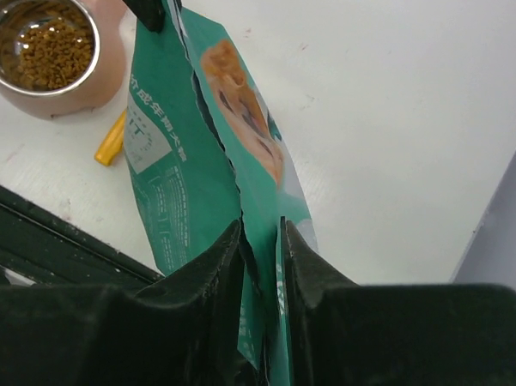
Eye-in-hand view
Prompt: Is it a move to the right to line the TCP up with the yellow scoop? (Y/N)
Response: N

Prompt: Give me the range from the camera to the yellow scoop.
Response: 42.7 cm

